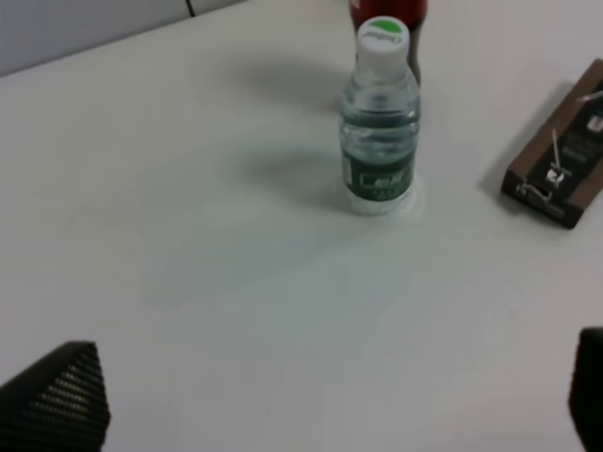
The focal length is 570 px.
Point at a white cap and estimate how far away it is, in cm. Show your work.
Pixel: (383, 37)
Edges: (357, 44), (409, 44)
Size in pixels = 409 - 357 = 52 px
True size ≈ 3.2 cm
Distance = focal length * true size / size in pixels = 570 * 3.2 / 52 = 35.1 cm
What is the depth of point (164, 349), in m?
0.42
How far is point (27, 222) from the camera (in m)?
0.48
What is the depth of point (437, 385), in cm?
39.3
